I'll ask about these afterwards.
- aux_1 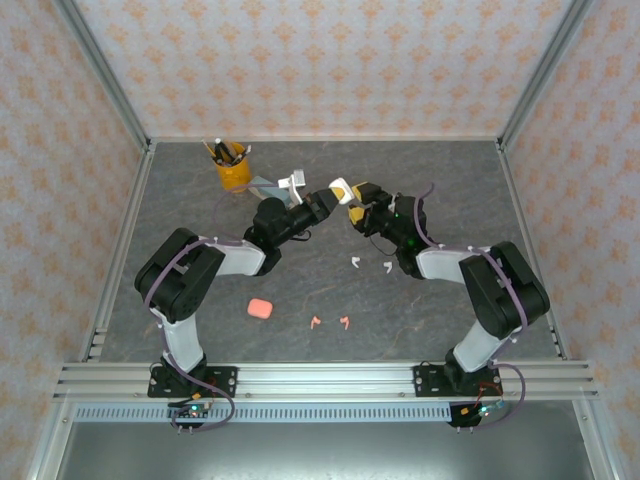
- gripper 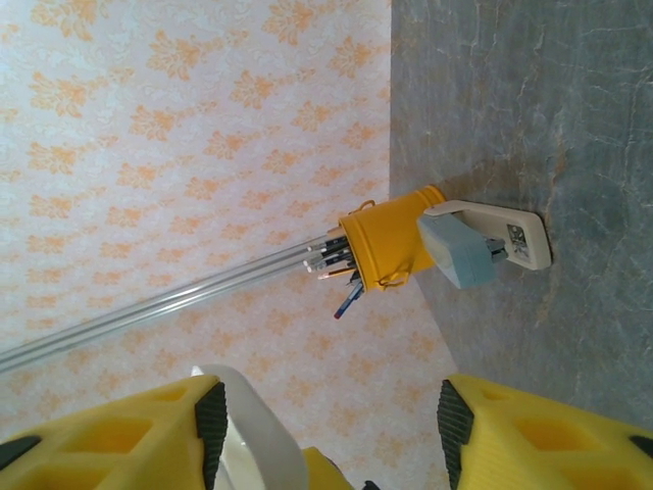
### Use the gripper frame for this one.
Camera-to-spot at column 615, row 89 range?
6.9 inches

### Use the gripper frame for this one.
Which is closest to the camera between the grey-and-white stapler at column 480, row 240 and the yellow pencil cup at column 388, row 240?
The grey-and-white stapler

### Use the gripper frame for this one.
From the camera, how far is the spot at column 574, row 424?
2.6 inches

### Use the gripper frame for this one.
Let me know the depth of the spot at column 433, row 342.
29.8 inches

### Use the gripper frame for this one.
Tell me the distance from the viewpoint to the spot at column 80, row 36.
14.3 inches

